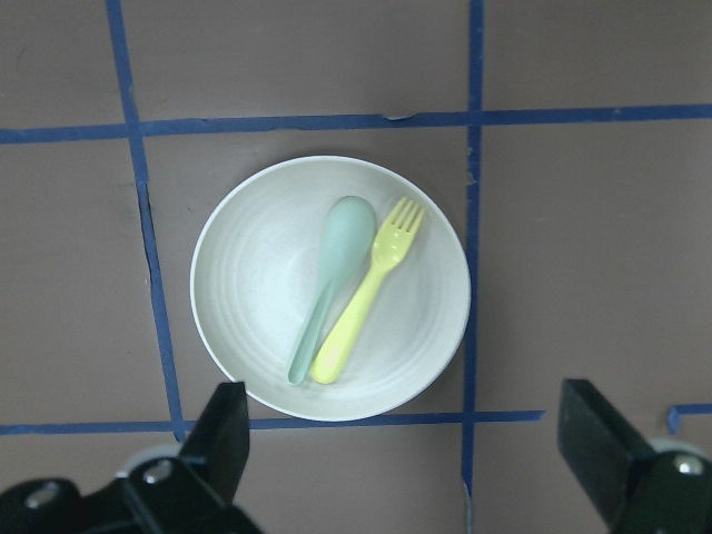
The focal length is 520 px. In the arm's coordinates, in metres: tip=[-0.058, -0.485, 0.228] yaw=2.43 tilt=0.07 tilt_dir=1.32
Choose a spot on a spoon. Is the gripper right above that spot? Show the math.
Spoon: pixel (349, 225)
Spot straight below the gripper: (378, 236)
Gap right in the picture ≈ -0.019 m
Gap up in the picture ≈ 0.009 m
Picture right, in the arm's axes = (cos(yaw), sin(yaw)) = (cos(2.43), sin(2.43)) = (-0.757, 0.653)
Picture up, in the arm's axes = (-sin(yaw), cos(yaw)) = (-0.653, -0.757)
Move = gap right × picture right + gap up × picture up = -0.019 × (-0.757, 0.653) + 0.009 × (-0.653, -0.757) = (0.009, -0.019) m
Goal = tip + move = (-0.058, -0.485) + (0.009, -0.019) = (-0.049, -0.504) m
Length of the move = √(0.009² + (-0.019)²) = 0.021 m
Lined up (within 0.02 m)? 0.021 ≥ 0.02, so no
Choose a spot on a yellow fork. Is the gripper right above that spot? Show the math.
Yellow fork: pixel (398, 228)
Spot straight below the gripper: (378, 236)
Gap right in the picture ≈ 0.015 m
Gap up in the picture ≈ 0.006 m
Picture right, in the arm's axes = (cos(yaw), sin(yaw)) = (cos(2.43), sin(2.43)) = (-0.757, 0.653)
Picture up, in the arm's axes = (-sin(yaw), cos(yaw)) = (-0.653, -0.757)
Move = gap right × picture right + gap up × picture up = 0.015 × (-0.757, 0.653) + 0.006 × (-0.653, -0.757) = (-0.015, 0.005) m
Goal = tip + move = (-0.058, -0.485) + (-0.015, 0.005) = (-0.073, -0.480) m
Length of the move = √((-0.015)² + 0.005²) = 0.016 m
Lined up (within 0.02 m)? 0.016 < 0.02, so yes
